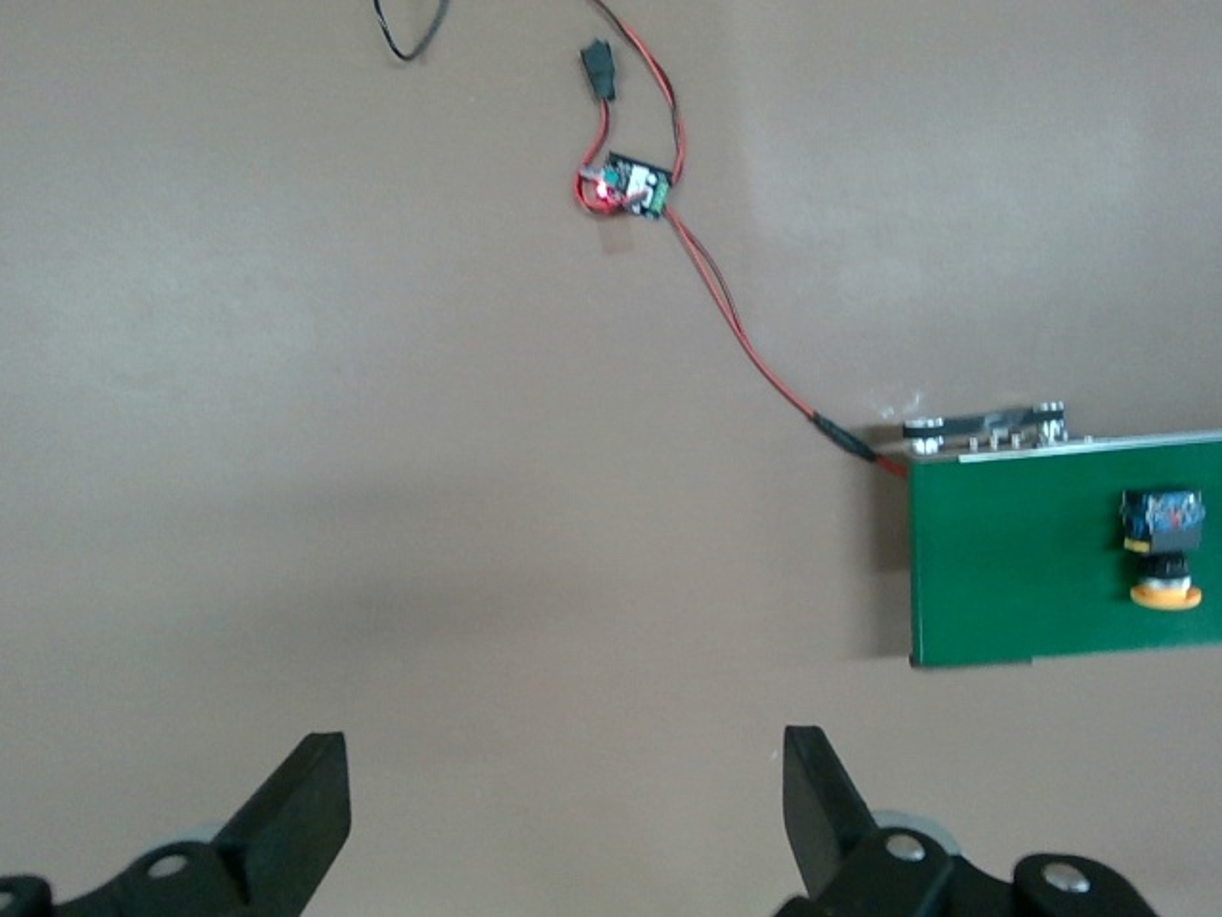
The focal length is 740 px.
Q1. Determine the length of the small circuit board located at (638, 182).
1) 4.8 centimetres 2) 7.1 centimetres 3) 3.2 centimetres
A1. 1

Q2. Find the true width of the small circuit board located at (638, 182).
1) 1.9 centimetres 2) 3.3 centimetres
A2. 2

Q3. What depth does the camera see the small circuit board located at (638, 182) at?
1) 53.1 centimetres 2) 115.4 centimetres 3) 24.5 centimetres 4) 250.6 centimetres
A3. 1

